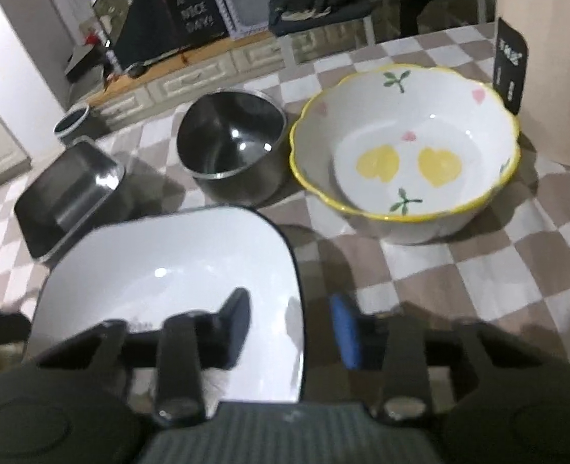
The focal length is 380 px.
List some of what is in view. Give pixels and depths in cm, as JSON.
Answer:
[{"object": "plate", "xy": [169, 266], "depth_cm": 22.3}, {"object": "steel pot", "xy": [230, 148], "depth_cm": 30.8}, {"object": "floral bowl", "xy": [404, 154], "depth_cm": 26.9}]

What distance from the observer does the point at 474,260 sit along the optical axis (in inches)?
8.15

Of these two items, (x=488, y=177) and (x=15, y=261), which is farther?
(x=15, y=261)

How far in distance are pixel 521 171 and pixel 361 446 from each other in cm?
25.0

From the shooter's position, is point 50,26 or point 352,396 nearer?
point 352,396

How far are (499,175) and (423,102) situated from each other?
0.371 feet

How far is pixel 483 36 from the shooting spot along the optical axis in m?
0.345

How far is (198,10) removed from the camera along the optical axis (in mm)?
1631

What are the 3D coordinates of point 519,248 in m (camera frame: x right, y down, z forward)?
(0.142, 0.012, 0.200)

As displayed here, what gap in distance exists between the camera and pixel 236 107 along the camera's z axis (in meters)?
0.314

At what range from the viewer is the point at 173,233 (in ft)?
0.705

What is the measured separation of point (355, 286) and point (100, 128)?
203.4 centimetres

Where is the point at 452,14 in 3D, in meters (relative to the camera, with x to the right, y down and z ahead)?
(0.797, -1.024, 1.466)

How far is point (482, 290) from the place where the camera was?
0.639ft

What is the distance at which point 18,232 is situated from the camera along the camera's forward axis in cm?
36.2

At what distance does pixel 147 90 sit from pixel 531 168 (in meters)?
2.001

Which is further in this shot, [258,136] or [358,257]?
[258,136]

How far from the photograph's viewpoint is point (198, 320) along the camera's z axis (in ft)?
0.315
